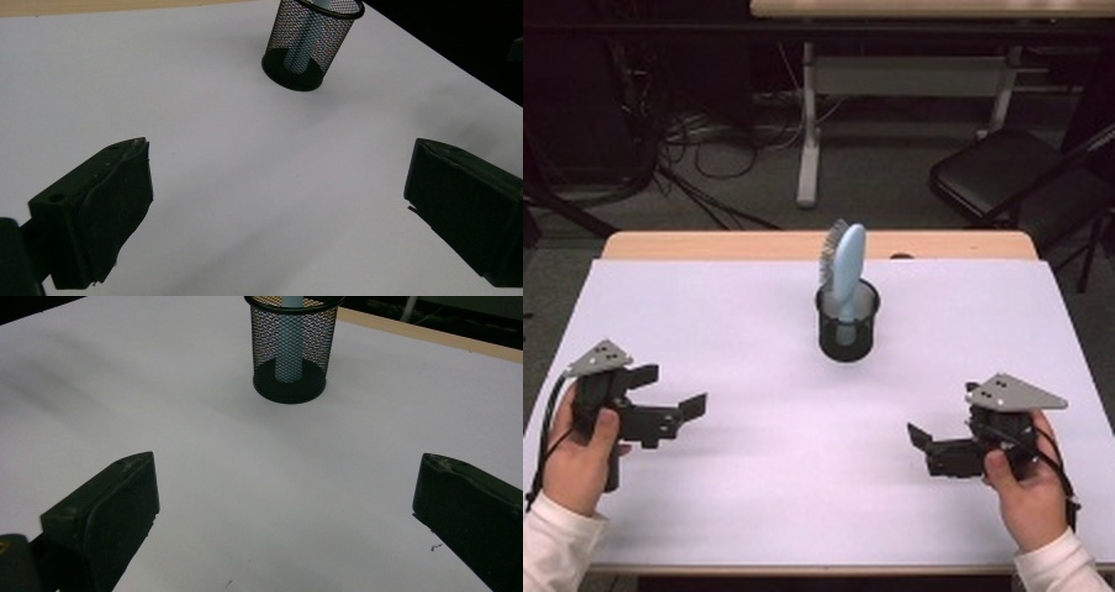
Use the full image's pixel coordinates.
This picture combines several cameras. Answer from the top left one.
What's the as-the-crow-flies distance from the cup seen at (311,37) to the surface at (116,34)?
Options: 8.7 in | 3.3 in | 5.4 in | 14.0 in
8.7 in
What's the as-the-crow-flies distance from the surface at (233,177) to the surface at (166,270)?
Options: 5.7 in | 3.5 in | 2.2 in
3.5 in
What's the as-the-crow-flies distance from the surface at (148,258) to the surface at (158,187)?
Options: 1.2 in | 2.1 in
2.1 in
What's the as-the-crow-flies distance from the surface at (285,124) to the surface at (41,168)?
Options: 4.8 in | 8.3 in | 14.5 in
8.3 in
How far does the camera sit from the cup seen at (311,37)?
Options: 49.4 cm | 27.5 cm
27.5 cm
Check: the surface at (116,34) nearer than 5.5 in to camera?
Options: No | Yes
No
